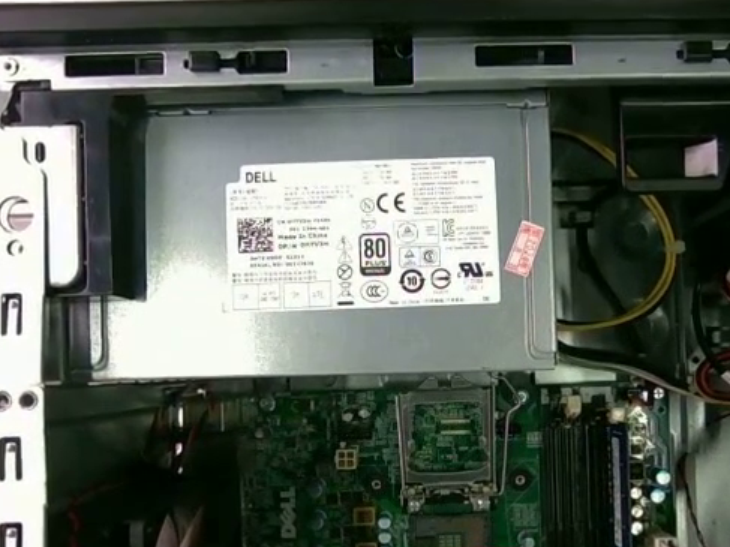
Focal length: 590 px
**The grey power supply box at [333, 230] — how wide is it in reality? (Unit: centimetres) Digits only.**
7.8

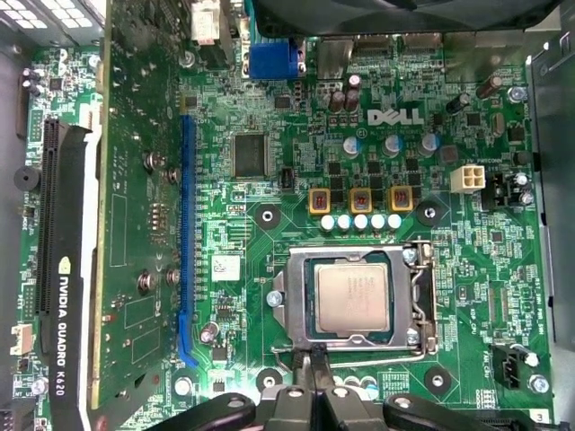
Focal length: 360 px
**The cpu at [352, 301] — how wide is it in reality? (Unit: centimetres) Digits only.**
3.2

